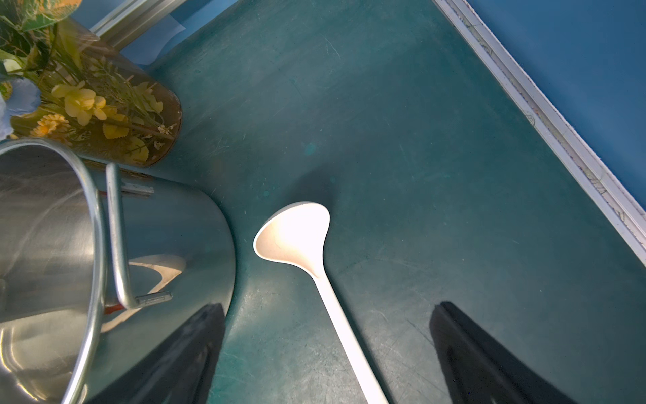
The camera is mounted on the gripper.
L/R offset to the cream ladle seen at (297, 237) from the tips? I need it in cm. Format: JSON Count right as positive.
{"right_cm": -3}

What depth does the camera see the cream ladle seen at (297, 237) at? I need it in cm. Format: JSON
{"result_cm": 27}

